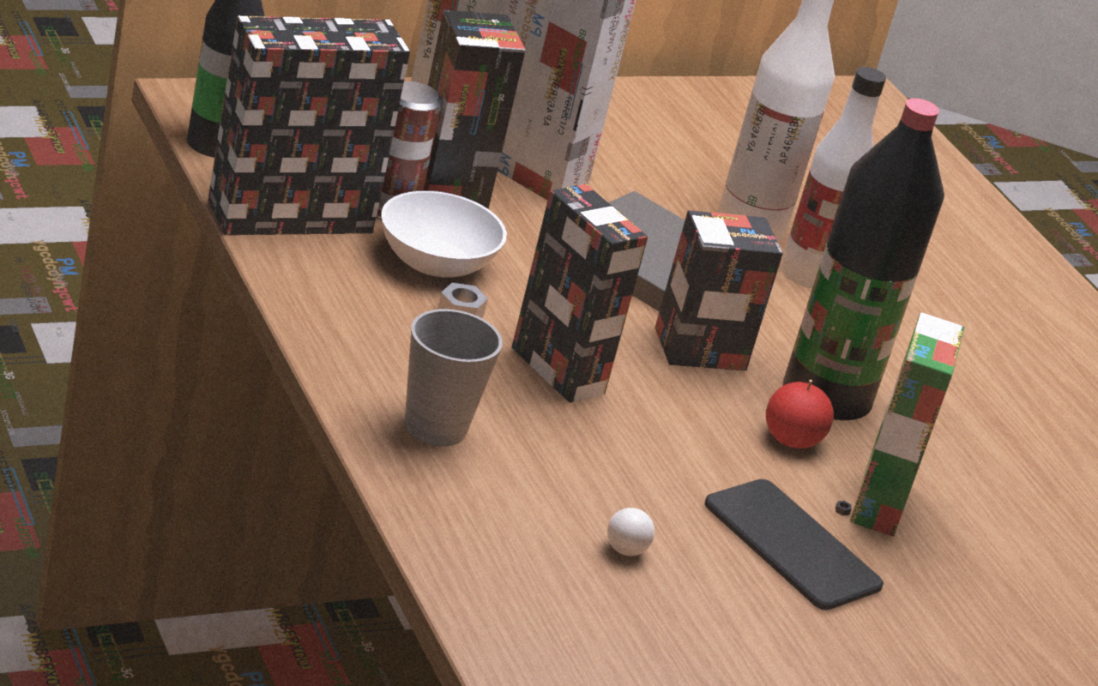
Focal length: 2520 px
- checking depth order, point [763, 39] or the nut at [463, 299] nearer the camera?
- The nut at [463, 299]
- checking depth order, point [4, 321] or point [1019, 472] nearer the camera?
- Point [1019, 472]
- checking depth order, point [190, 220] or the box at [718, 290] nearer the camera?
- The box at [718, 290]
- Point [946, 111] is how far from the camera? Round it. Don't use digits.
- Four hundred eighty-three centimetres
